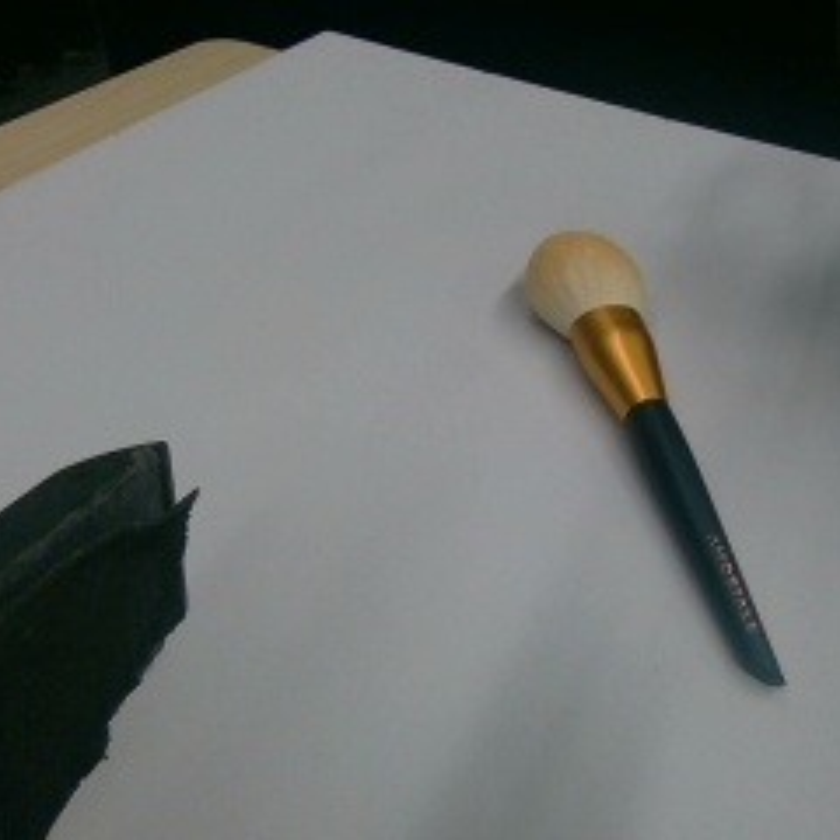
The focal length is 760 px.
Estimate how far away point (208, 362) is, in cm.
27.8
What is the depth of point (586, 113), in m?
0.464
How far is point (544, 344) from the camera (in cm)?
30.3
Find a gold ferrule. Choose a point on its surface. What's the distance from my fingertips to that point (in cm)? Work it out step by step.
Where the fingertips would meet: pixel (552, 463), depth ~ 11.2 cm
Gold ferrule: pixel (614, 351), depth ~ 27.0 cm
Ahead = object depth - fingertip depth = 27.0 - 11.2 = 15.8 cm
Right of the fingertips ~ 3.7 cm
Down from the fingertips ~ -3.0 cm
Distance = sqrt(ahead**2 + right**2 + down**2) = sqrt(15.8**2 + 3.7**2 + (-3.0)**2) = 16.5 cm
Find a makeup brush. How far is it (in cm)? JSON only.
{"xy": [582, 281], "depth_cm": 28.6}
